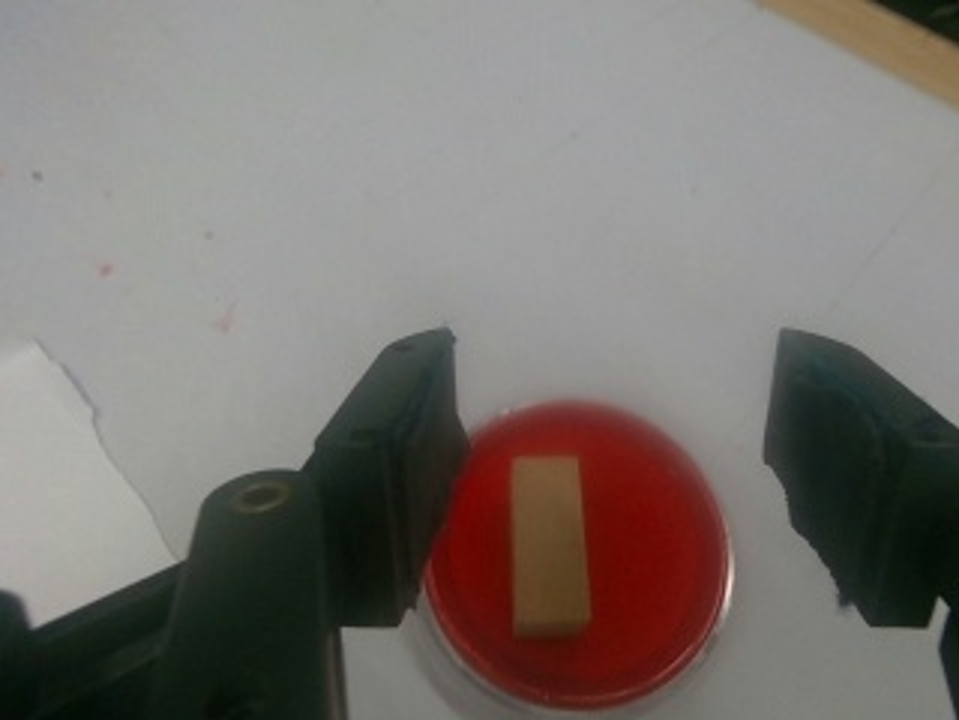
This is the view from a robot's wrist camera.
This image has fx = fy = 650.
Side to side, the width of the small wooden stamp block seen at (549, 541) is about 15mm.
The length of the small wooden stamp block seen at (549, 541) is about 36mm.
